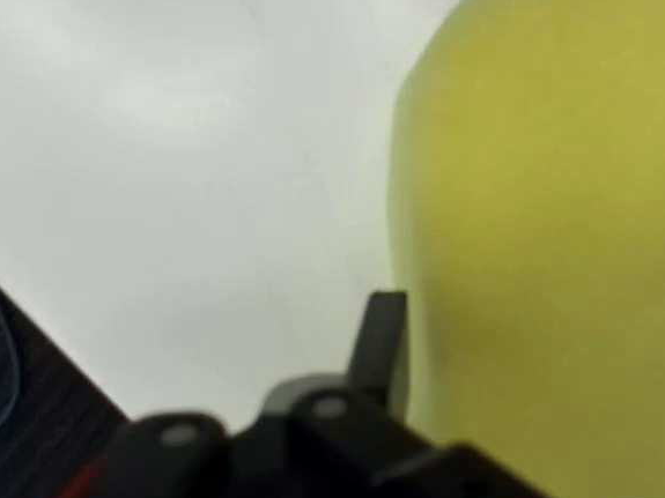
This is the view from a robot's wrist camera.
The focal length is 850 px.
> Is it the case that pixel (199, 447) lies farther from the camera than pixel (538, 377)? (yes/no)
No
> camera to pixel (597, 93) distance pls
16.5 cm
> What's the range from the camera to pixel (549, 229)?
16.6 cm
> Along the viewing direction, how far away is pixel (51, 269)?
23.8 cm
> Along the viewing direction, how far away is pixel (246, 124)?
23.5 cm
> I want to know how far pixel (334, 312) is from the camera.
23.9 cm
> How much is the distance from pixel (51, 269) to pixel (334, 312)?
7.4 cm
